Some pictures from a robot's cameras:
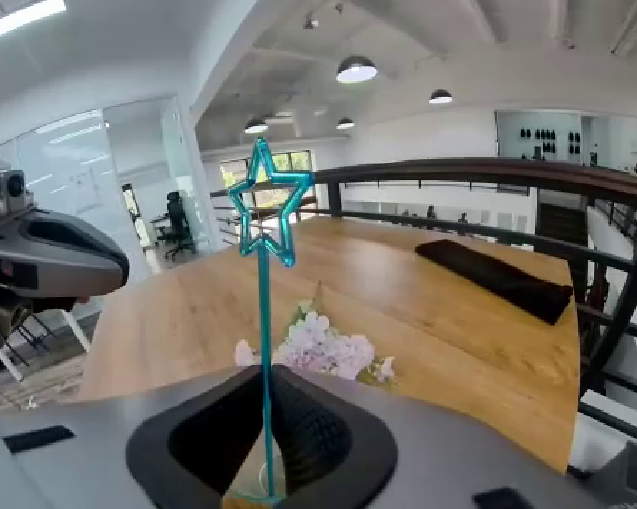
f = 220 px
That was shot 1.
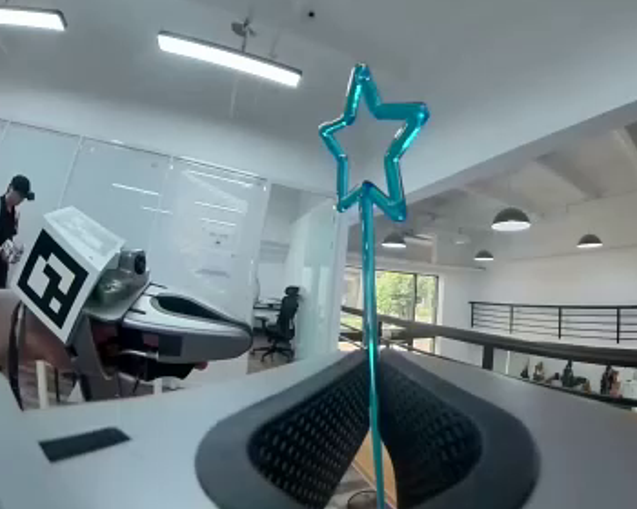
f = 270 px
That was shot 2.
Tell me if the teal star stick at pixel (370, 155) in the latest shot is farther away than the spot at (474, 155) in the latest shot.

yes

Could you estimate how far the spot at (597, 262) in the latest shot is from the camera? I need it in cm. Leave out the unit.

424

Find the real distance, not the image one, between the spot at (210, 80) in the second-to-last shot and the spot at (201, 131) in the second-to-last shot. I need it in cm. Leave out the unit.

335

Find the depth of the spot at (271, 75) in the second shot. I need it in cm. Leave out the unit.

186

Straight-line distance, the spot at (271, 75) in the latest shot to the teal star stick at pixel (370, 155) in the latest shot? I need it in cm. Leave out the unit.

169

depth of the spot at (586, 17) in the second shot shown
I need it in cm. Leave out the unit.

71

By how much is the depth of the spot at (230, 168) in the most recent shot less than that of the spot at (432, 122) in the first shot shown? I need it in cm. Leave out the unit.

222

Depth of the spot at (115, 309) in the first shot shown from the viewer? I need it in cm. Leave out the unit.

46

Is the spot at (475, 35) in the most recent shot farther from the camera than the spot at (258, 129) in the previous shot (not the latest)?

no

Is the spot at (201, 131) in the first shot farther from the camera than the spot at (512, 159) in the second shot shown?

yes

